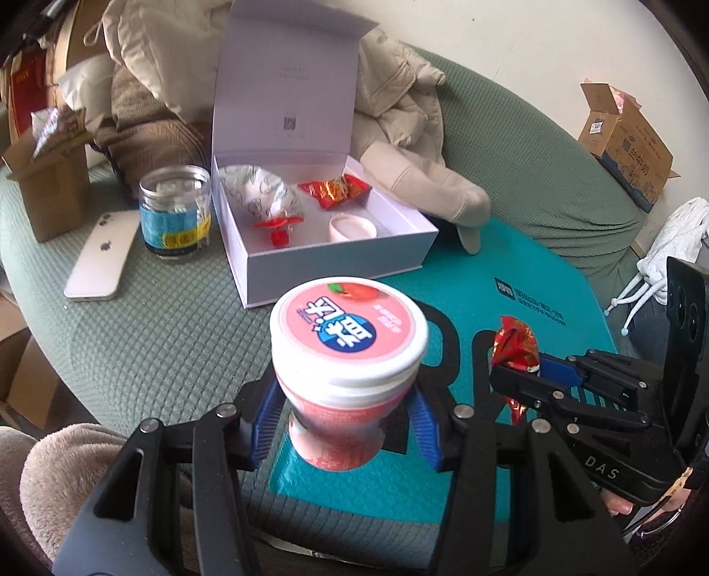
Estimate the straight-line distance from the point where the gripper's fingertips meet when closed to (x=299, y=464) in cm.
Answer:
8.7

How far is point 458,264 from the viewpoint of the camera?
0.357 metres

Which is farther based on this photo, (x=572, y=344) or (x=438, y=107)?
(x=438, y=107)

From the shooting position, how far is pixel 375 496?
0.458 feet

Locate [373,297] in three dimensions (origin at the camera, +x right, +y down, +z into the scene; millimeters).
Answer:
(10, 5, 97)

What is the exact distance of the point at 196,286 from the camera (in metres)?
0.211

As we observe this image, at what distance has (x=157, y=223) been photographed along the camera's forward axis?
0.198 m

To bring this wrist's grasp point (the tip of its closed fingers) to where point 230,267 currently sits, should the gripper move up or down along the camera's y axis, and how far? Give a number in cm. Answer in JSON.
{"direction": "up", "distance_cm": 5.0}

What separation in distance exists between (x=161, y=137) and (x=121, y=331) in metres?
0.246

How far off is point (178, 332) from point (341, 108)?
32.3 centimetres

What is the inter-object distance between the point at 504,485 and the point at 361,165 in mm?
420

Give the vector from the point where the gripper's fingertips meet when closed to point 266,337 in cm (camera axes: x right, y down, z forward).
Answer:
(-6.2, 0.7, 7.2)

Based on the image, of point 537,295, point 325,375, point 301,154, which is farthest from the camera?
point 537,295

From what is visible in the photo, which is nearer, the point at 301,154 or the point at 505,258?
the point at 301,154

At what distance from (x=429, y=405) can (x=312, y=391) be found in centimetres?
3.8

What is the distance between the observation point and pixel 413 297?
0.925ft

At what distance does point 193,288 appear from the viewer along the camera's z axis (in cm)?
20.9

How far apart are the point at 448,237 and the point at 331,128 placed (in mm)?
238

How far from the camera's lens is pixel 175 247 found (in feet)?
0.714

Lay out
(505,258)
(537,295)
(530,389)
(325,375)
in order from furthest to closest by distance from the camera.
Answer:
(505,258), (537,295), (530,389), (325,375)

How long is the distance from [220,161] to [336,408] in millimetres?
321

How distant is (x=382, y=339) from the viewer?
3.11 inches

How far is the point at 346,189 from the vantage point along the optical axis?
1.180 feet

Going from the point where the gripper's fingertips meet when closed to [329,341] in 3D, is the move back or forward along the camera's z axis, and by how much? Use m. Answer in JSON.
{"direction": "back", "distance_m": 0.054}

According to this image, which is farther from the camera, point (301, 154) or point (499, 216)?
point (499, 216)

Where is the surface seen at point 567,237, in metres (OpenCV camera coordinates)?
(0.611, -0.130, 0.561)

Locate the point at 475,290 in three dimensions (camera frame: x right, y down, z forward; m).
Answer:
(0.171, 0.008, 0.330)
